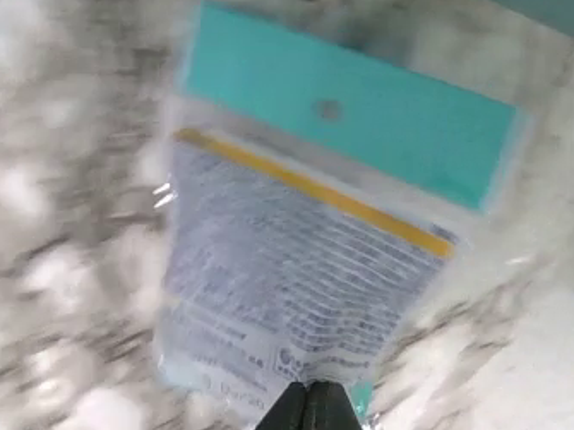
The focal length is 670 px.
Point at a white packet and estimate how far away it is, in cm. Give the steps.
Pixel: (328, 194)
Edge pixels: (239, 413), (364, 57)
Apparent span = √((364 − 239)² + (413 − 57)²) = 377 px
Real span ≈ 8.6 cm
Distance from the camera = focal length × real span / apparent span = 670 × 8.6 / 377 = 15.3 cm
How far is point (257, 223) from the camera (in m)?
0.15
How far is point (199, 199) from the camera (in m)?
0.15
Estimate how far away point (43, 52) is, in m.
0.15
